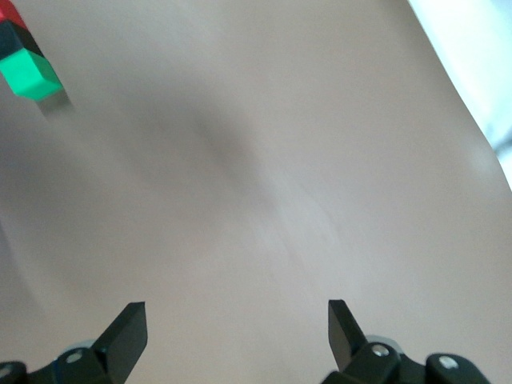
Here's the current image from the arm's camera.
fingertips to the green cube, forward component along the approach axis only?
18.5 cm

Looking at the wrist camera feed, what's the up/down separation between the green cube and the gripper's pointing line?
16.7 cm up

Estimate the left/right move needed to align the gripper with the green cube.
23.1 cm left

